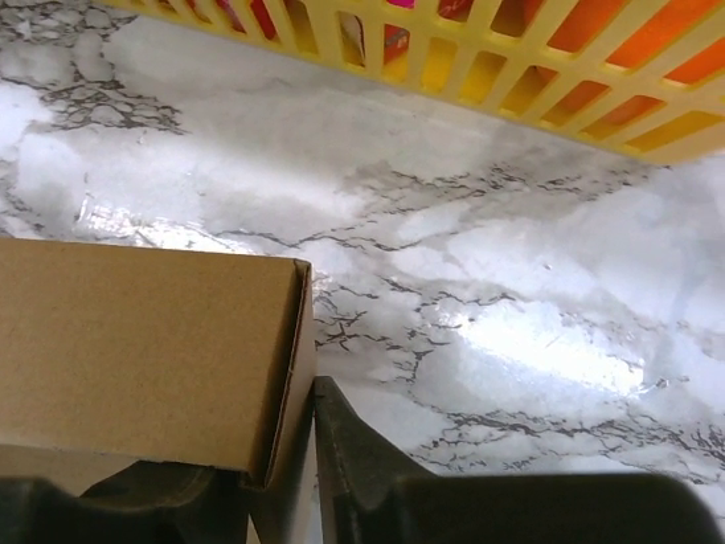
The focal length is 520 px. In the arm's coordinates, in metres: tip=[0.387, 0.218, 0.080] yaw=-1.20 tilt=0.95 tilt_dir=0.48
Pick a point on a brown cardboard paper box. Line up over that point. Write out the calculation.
Brown cardboard paper box: pixel (65, 363)
Spot straight below the gripper: (313, 379)
Gap right in the picture ≈ -0.033 m
Gap up in the picture ≈ 0.009 m
Picture right, in the arm's axes = (cos(yaw), sin(yaw)) = (cos(-1.20), sin(-1.20)) = (0.362, -0.932)
Picture up, in the arm's axes = (-sin(yaw), cos(yaw)) = (0.932, 0.362)
Move = gap right × picture right + gap up × picture up = -0.033 × (0.362, -0.932) + 0.009 × (0.932, 0.362) = (-0.004, 0.034) m
Target = tip + move = (0.387, 0.218) + (-0.004, 0.034) = (0.383, 0.252) m
Distance to move = √((-0.004)² + 0.034²) = 0.034 m
Lined up before the move (within 0.02 m)? 0.034 ≥ 0.02, so no
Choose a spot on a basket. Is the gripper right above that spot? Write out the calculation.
Basket: pixel (450, 72)
Spot straight below the gripper: (313, 379)
Gap right in the picture ≈ 0.051 m
Gap up in the picture ≈ 0.099 m
Picture right, in the arm's axes = (cos(yaw), sin(yaw)) = (cos(-1.20), sin(-1.20)) = (0.362, -0.932)
Picture up, in the arm's axes = (-sin(yaw), cos(yaw)) = (0.932, 0.362)
Move = gap right × picture right + gap up × picture up = 0.051 × (0.362, -0.932) + 0.099 × (0.932, 0.362) = (0.111, -0.012) m
Target = tip + move = (0.387, 0.218) + (0.111, -0.012) = (0.498, 0.206) m
Distance to move = √(0.111² + (-0.012)²) = 0.112 m
Lined up (within 0.02 m)? 0.112 ≥ 0.02, so no
